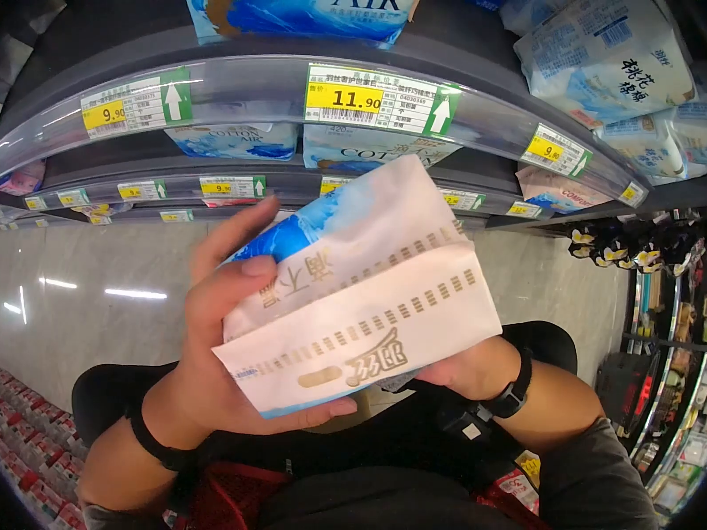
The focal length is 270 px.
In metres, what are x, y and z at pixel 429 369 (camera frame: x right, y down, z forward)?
(0.065, 0.090, 0.215)

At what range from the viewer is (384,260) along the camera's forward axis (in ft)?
0.304

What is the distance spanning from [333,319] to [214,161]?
1.000 feet

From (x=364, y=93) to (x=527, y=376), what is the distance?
27.8 centimetres

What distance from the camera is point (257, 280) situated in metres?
0.103

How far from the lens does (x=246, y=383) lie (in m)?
0.112

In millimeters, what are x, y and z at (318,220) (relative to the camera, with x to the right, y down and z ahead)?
(-14, -18, 108)

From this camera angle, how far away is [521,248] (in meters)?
0.858

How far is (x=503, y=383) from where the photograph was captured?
0.679 ft

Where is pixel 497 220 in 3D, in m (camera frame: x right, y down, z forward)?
(0.395, -0.120, 0.663)

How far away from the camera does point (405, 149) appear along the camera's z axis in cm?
24.7

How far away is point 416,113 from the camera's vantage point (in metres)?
0.146

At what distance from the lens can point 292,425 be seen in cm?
14.8

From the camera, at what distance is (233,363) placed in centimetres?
11.1
